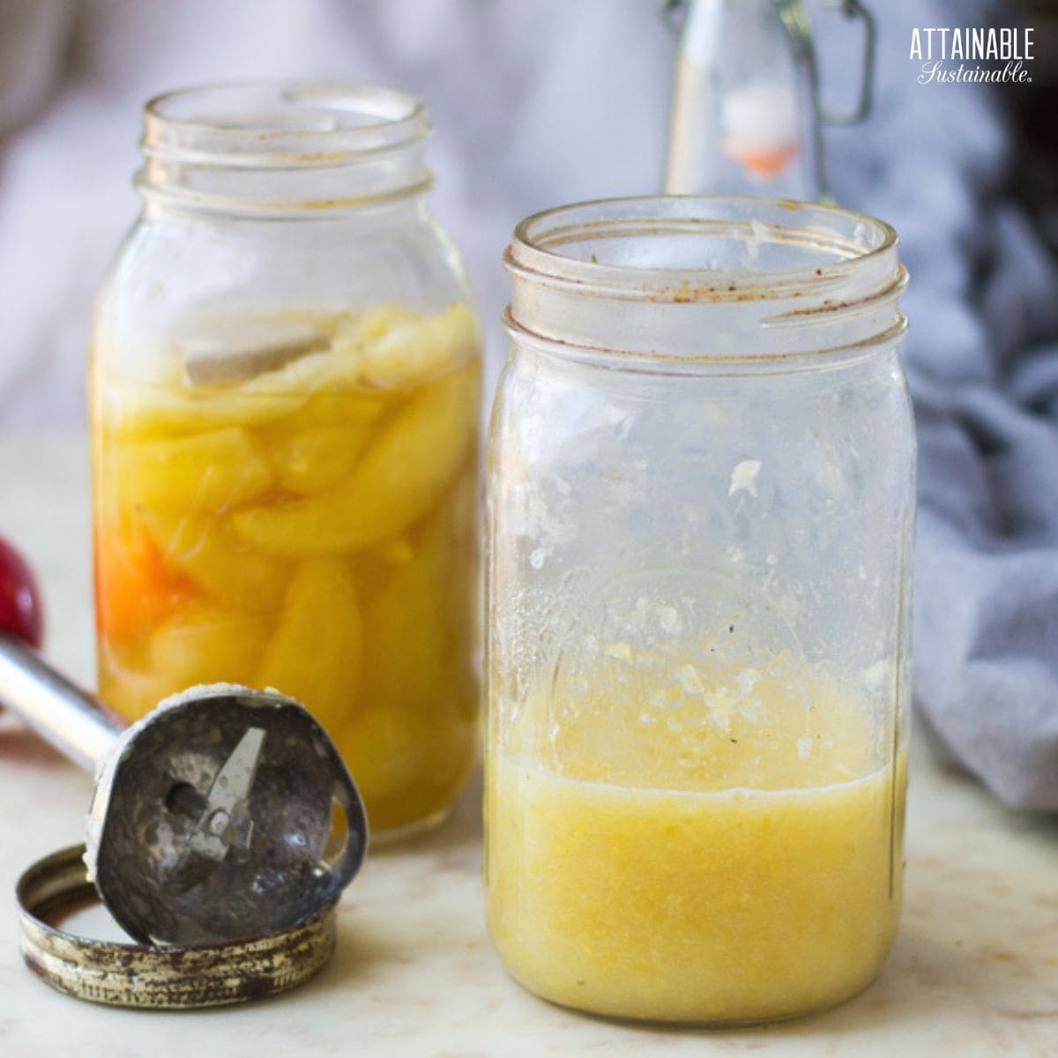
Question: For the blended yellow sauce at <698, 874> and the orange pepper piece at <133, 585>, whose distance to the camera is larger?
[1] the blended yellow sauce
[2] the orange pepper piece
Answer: [2] the orange pepper piece

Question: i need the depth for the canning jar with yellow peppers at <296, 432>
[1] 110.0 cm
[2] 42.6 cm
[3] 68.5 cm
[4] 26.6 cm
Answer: [3] 68.5 cm

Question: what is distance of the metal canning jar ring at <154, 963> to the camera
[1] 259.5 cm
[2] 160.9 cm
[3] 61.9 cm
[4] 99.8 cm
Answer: [3] 61.9 cm

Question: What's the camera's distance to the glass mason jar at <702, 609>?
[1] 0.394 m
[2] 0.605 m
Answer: [2] 0.605 m

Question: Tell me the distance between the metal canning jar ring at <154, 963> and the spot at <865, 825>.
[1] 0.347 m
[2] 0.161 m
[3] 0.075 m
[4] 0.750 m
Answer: [2] 0.161 m

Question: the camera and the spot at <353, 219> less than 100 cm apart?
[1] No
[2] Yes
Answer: [2] Yes

